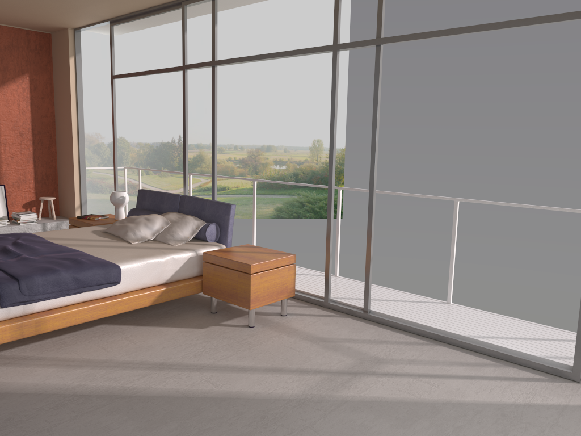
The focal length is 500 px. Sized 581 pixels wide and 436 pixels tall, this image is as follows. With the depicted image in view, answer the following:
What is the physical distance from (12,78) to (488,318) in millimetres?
7295

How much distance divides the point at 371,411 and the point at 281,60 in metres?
23.3

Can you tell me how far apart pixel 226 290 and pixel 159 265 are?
0.61m

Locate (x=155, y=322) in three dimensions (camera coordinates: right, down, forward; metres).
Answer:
(-1.17, 0.90, 4.34)

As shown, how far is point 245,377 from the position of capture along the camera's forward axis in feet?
11.0

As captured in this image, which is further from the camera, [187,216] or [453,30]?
[187,216]

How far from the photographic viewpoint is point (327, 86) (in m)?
25.0

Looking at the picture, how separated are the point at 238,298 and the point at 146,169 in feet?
14.5

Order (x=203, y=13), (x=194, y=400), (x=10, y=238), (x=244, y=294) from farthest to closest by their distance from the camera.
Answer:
(x=203, y=13) > (x=10, y=238) > (x=244, y=294) > (x=194, y=400)

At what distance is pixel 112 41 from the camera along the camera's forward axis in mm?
6973

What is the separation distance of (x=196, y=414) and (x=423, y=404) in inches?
53.6

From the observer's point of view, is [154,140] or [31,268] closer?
[31,268]

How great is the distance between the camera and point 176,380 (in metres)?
3.30

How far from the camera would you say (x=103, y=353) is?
3.67 metres

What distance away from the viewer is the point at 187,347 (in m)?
3.83

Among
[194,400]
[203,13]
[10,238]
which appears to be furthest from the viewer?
[203,13]

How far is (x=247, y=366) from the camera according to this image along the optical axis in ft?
11.6

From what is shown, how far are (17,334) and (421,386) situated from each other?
2.74 metres

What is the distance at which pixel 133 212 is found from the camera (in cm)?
577

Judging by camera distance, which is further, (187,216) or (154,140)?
(154,140)

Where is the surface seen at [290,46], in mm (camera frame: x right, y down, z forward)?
(-14, -8319, 24469)

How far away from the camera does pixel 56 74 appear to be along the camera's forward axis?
7.87 metres

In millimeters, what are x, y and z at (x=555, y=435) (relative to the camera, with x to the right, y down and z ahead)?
(1458, 1195, 2772)
